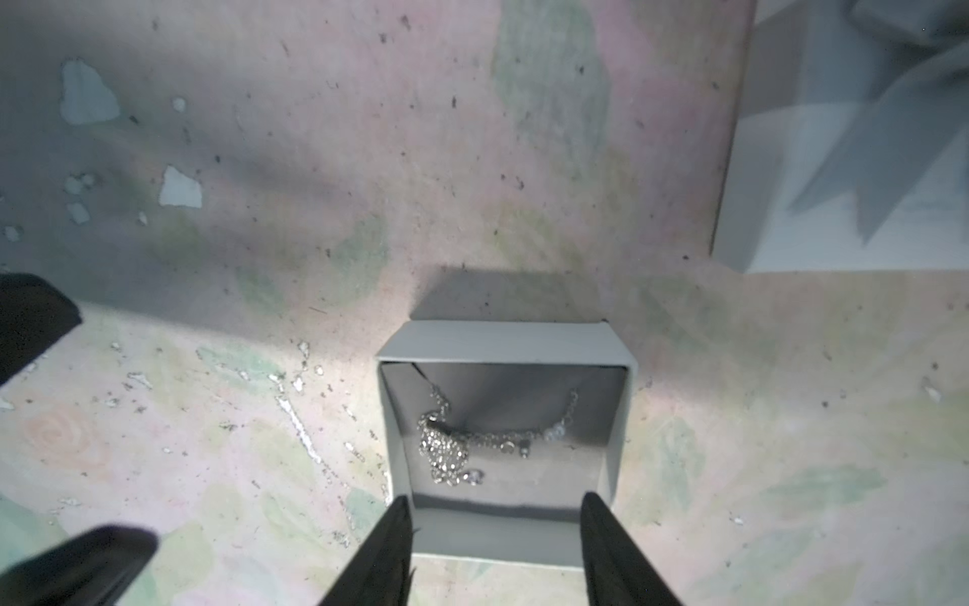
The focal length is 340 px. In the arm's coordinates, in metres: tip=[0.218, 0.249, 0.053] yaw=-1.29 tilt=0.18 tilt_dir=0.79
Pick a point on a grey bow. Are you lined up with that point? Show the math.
Grey bow: at (883, 150)
Going straight down, the gripper lands at: (500, 417)
Error right in the picture ≈ 0.092 m
Error up in the picture ≈ 0.088 m
Picture right, in the arm's axes = (cos(yaw), sin(yaw)) = (cos(-1.29), sin(-1.29)) = (0.277, -0.961)
Picture up, in the arm's axes = (-sin(yaw), cos(yaw)) = (0.961, 0.277)
Move = error right × picture right + error up × picture up = 0.092 × (0.277, -0.961) + 0.088 × (0.961, 0.277) = (0.110, -0.064) m
New position = tip + move = (0.218, 0.249) + (0.110, -0.064) = (0.328, 0.185) m
Distance to move = √(0.110² + (-0.064)²) = 0.127 m
Lined up (within 0.02 m)? 0.127 ≥ 0.02, so no
